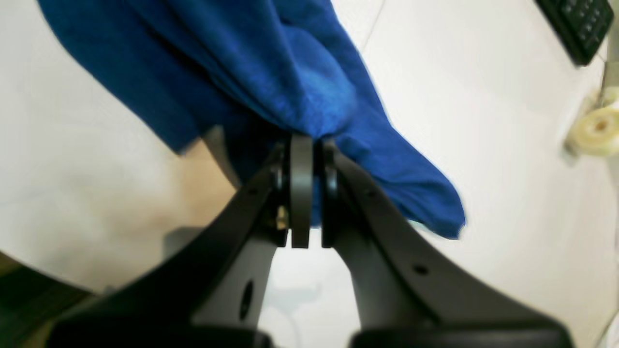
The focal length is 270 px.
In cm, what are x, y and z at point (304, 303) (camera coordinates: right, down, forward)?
(-0.5, 12.4, 25.4)

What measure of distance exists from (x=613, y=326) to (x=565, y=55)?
0.38 metres

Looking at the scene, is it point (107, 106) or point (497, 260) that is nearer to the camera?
point (107, 106)

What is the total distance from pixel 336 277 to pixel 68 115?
265 mm

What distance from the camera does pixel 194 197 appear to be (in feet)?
0.75

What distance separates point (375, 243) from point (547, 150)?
377 millimetres

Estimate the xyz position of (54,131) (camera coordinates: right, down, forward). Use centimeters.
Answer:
(-19.5, -3.3, 20.0)

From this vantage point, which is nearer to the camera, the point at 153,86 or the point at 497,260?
the point at 153,86

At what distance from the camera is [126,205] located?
0.22 meters

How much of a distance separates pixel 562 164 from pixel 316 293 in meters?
0.34

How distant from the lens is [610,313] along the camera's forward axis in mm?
364

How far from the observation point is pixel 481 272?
0.30 meters

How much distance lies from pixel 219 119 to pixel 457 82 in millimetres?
248

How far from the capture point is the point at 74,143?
0.668 feet

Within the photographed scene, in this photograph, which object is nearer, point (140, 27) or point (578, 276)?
point (140, 27)

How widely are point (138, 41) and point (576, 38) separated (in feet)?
1.52

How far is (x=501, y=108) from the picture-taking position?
0.984ft

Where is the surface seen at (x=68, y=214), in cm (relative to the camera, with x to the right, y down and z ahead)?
(-18.9, 3.2, 20.6)

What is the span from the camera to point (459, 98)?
0.936 feet

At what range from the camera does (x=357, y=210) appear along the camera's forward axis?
0.08m

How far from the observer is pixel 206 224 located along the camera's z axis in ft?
0.75
